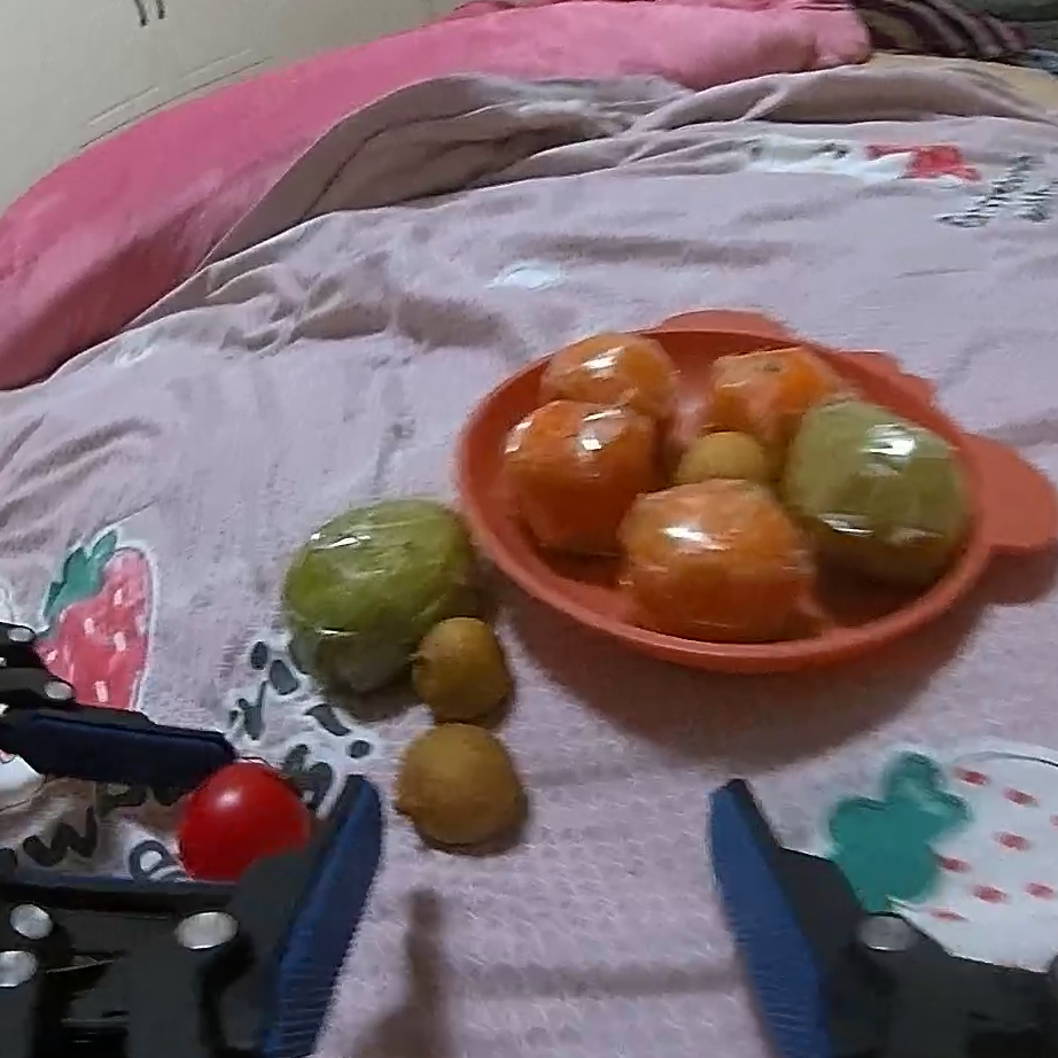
Query: Work out how far the plate is from the camera's viewpoint.
Result: Estimated at 14.6 cm.
Query: Work out how far the pink blanket @ (46, 295) is from the camera's viewpoint.
Result: Estimated at 36.7 cm.
Query: Work out how far the small yellow fruit @ (460, 674) is from the camera's viewpoint.
Result: Estimated at 15.9 cm.
Query: Work out how far the green fruit @ (378, 575) is from the camera's viewpoint.
Result: Estimated at 16.5 cm.
Query: How far should the jaws open to grab the small yellow fruit @ (460, 674)?
Result: Looks like 2.2 cm.
Query: How broad is the green fruit @ (378, 575)?
Result: 5.3 cm wide.
